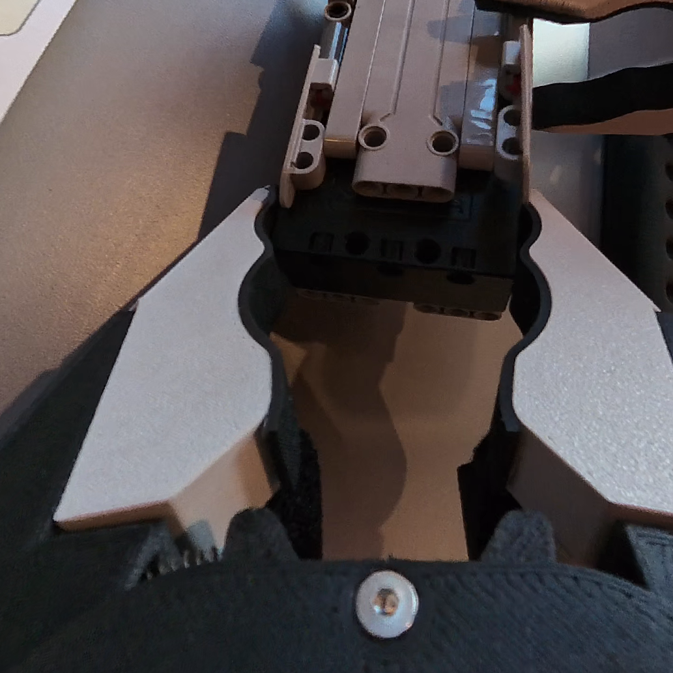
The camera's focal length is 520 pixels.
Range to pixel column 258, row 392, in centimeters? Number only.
8.1
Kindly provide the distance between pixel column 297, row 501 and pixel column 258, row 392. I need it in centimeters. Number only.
7.7
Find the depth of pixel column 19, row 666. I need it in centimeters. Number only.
6.1
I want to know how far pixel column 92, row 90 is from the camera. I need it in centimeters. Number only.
13.0
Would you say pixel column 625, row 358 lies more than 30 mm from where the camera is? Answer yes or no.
yes
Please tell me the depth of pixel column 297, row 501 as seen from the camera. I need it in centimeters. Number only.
15.0
